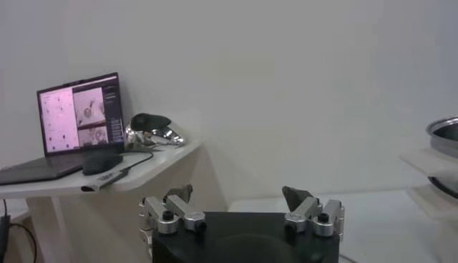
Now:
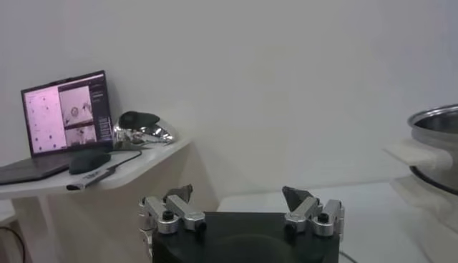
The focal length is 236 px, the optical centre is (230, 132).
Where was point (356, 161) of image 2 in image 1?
[368, 167]
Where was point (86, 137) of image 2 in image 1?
[98, 138]
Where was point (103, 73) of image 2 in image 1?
[116, 76]
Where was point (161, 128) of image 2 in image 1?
[172, 130]
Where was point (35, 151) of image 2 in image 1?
[48, 151]
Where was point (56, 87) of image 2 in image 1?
[71, 88]
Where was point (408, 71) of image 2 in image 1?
[424, 77]
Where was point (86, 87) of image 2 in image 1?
[99, 89]
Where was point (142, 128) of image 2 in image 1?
[154, 131]
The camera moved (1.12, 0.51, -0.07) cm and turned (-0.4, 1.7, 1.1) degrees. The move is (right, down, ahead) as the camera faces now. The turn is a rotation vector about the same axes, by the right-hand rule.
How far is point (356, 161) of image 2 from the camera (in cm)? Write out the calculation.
Same point in image 1: (368, 167)
Lens distortion: small
Corrected for the turn = (368, 167) rotated by (0.4, -1.7, -1.1) degrees = (359, 162)
Shift in x = 359 - 356 = 3 px, too small to triangulate
Estimated depth ≈ 66.0 cm
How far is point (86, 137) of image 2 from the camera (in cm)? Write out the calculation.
Same point in image 1: (98, 138)
Lens distortion: small
Corrected for the turn = (98, 138) rotated by (0.4, -1.7, -1.1) degrees = (89, 139)
Shift in x = 89 - 86 = 3 px, too small to triangulate
Estimated depth ≈ 74.8 cm
